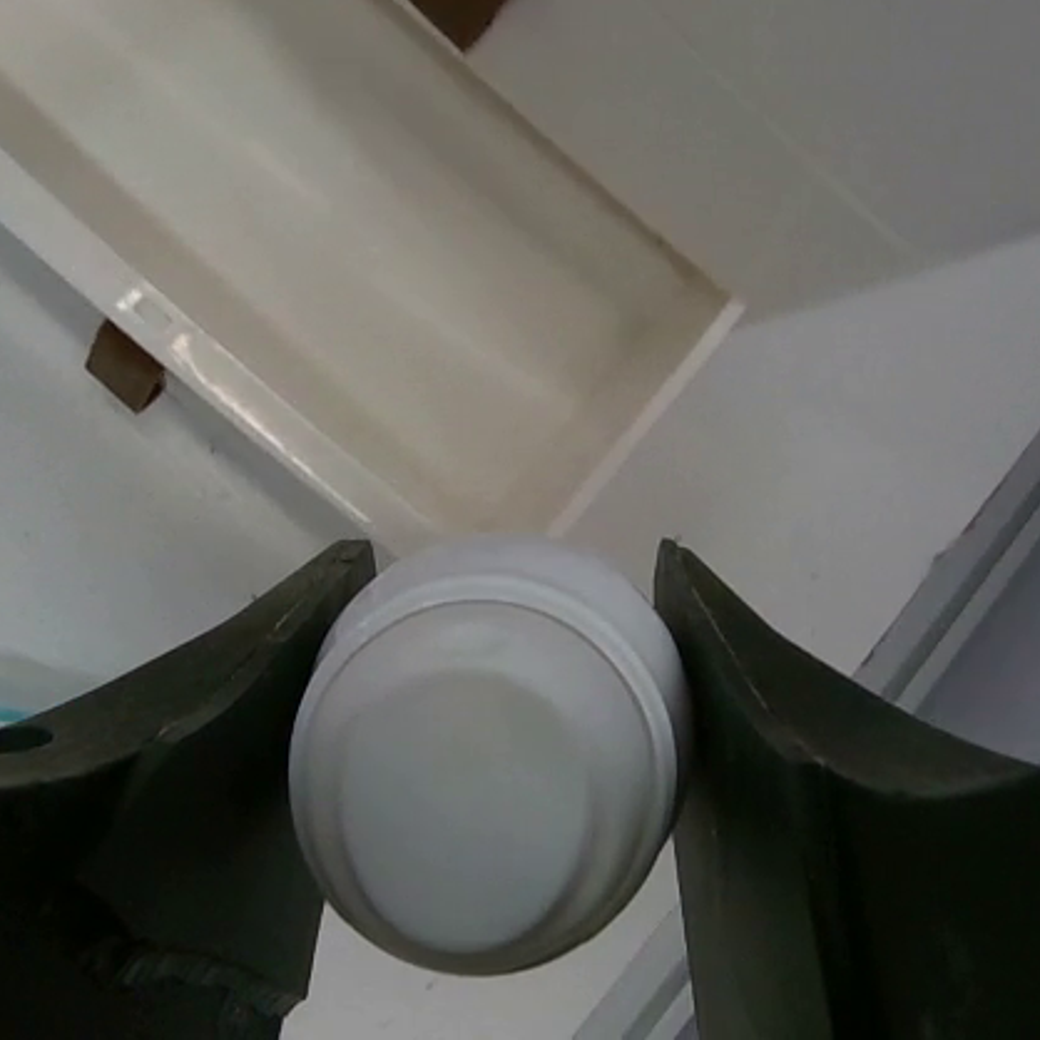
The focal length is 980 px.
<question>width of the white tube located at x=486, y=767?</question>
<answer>Around 3.9 centimeters, I'd say.</answer>
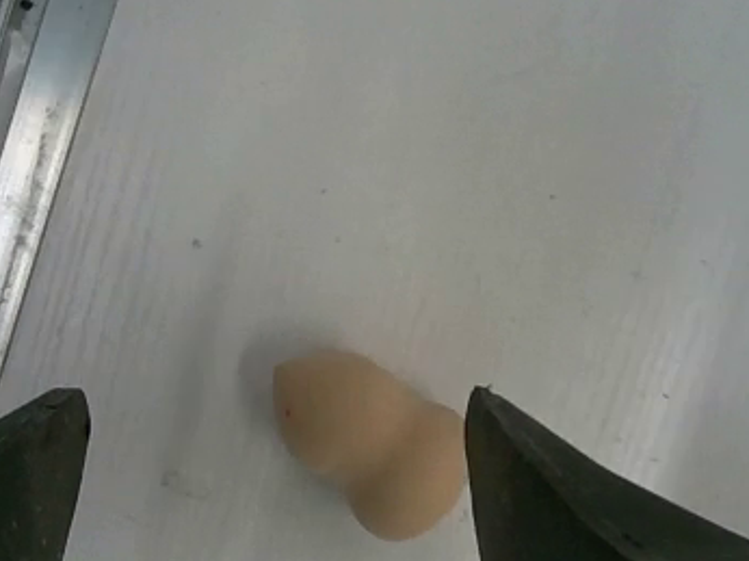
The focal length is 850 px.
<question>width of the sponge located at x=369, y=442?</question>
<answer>Around 3.3 centimeters, I'd say.</answer>
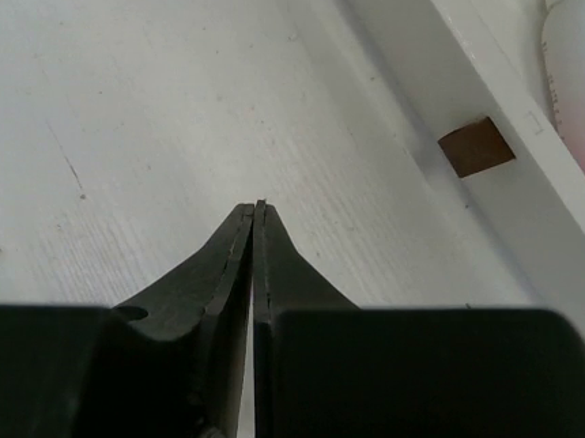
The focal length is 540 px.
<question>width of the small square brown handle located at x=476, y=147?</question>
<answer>Around 2.0 centimeters, I'd say.</answer>
